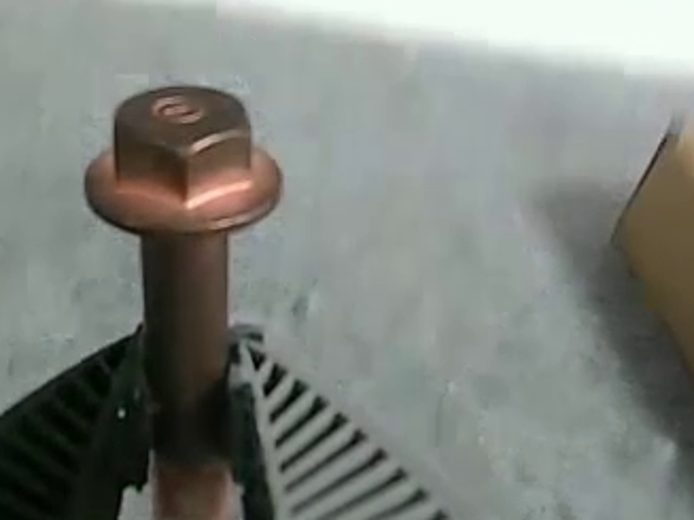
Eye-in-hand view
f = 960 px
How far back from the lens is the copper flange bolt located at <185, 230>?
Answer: ~3.7 in
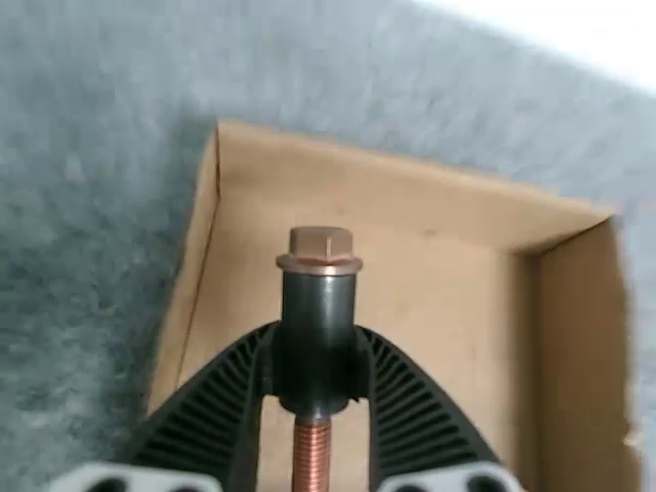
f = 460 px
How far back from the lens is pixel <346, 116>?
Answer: ~9.3 in
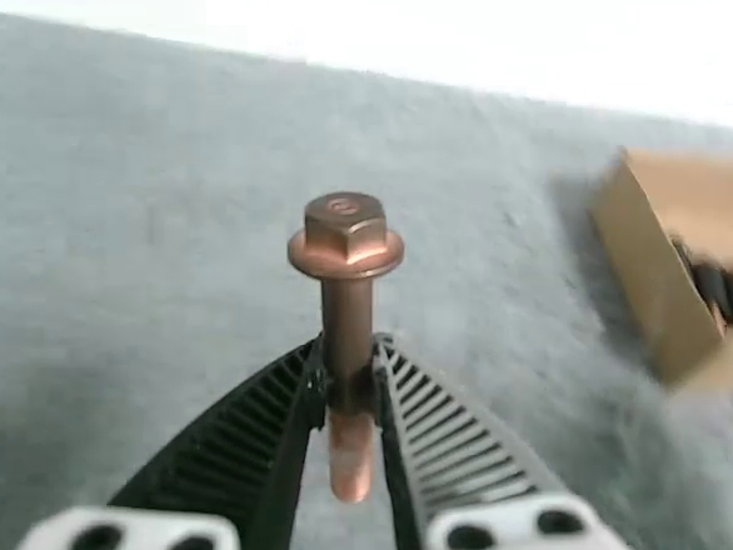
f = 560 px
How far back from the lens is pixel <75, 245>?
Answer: ~12.1 in
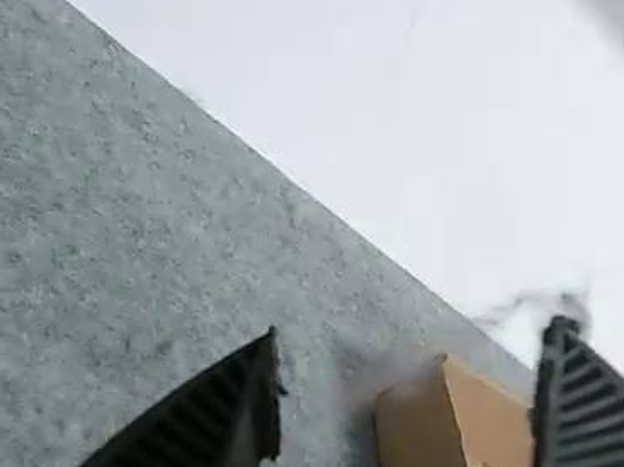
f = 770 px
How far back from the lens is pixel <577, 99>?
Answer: ~18.3 in
